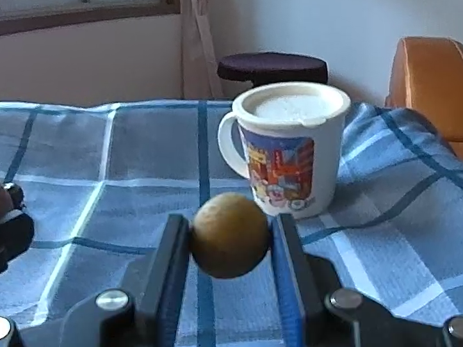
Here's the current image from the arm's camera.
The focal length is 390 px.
> A rope from the camera is just long enough to reach the white printed mug. Would it reach the small yellow-brown round fruit at pixel (x=228, y=226) too?
yes
> Leaving out the nearer of the white printed mug and the small yellow-brown round fruit at pixel (x=228, y=226) to the camera, is the white printed mug the one left?
yes
